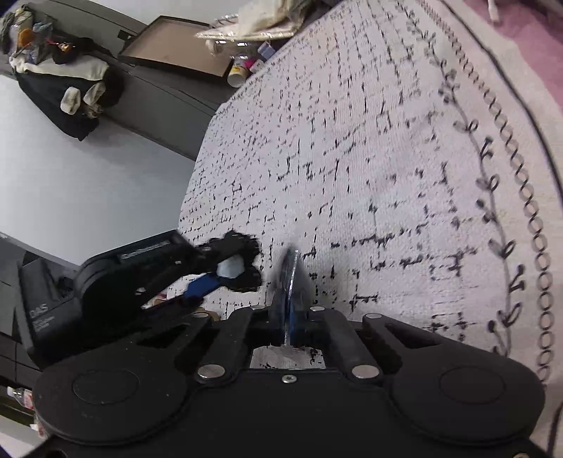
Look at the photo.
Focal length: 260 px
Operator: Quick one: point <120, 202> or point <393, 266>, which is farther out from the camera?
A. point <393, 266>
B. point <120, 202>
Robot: B
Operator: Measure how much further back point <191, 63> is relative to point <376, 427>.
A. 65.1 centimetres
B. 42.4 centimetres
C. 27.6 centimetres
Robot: A
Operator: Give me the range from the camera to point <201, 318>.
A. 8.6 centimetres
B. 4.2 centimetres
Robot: A
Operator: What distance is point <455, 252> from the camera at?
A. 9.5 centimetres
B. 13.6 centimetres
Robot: B
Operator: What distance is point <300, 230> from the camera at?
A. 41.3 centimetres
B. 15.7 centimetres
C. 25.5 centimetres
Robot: C
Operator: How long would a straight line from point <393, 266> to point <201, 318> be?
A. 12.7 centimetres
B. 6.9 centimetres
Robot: A
